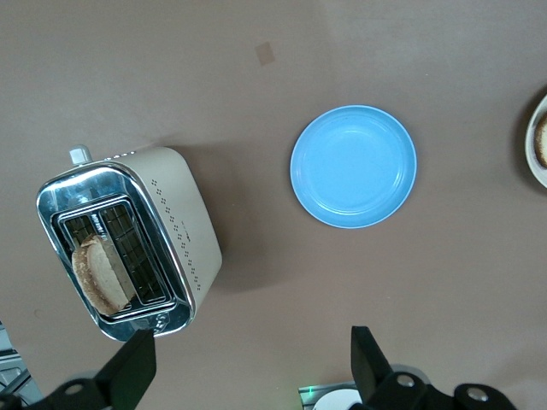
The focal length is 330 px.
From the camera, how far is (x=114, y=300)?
1.358 feet

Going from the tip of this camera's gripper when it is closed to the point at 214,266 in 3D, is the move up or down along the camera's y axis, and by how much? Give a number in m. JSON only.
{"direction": "down", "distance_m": 0.035}

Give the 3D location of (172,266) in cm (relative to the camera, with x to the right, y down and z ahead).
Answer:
(-13.4, 7.5, 42.7)

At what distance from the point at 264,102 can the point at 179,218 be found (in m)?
0.23

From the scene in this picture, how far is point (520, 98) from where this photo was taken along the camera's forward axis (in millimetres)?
500

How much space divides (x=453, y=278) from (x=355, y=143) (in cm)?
30.7

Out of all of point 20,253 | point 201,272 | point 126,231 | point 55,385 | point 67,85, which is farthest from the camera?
point 55,385

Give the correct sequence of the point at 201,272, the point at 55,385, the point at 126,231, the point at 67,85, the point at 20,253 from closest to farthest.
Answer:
1. the point at 126,231
2. the point at 201,272
3. the point at 67,85
4. the point at 20,253
5. the point at 55,385

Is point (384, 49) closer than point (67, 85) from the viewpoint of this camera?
Yes

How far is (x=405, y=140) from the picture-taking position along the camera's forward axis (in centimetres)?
51.3

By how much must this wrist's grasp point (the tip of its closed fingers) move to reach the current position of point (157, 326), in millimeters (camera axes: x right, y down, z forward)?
(-152, 100, 288)

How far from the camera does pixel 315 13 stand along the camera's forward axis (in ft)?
1.60

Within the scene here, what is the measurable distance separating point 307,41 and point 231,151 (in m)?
0.21

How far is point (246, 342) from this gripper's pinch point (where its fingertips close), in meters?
0.55

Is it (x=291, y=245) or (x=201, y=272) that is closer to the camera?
(x=201, y=272)

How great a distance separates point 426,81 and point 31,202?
2.362 feet

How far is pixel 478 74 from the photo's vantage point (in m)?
0.49

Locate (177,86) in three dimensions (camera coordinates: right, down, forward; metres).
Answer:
(-0.160, -0.197, 0.532)

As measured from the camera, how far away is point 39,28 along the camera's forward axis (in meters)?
0.52

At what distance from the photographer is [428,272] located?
23.37 inches

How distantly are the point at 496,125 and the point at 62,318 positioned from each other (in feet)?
2.90

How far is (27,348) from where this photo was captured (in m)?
0.71

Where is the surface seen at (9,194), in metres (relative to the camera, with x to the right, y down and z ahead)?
(-0.495, -0.027, 0.610)

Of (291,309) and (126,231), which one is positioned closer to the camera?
(126,231)

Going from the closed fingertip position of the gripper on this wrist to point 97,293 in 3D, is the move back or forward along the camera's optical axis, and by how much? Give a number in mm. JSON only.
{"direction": "forward", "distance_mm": 226}

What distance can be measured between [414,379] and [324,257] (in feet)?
1.64

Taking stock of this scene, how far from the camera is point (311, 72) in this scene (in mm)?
511
